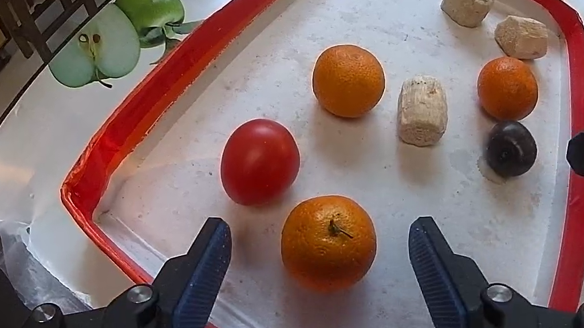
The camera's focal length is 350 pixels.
Q: In terms of the image's left and right, which way does the dark plum seen at <510, 149> go to reach the red tomato seen at <260, 161>?
A: Left.
Q: Is it left or right that the red-rimmed white tray seen at <580, 78> needs to move in order to be horizontally centred in the image?
A: Left.
Q: Is the red tomato seen at <260, 161> more than 0.05 meters wide?
A: No.
Q: On screen, is the red-rimmed white tray seen at <580, 78> positioned down or up compared with the red tomato seen at <260, 161>?
A: Up.
Q: Is the red-rimmed white tray seen at <580, 78> closer to the camera or farther from it than the red tomato seen at <260, 161>?
A: Farther.
Q: From what you can see on screen, is the red-rimmed white tray seen at <580, 78> up or down from the dark plum seen at <510, 149>?
A: Up.
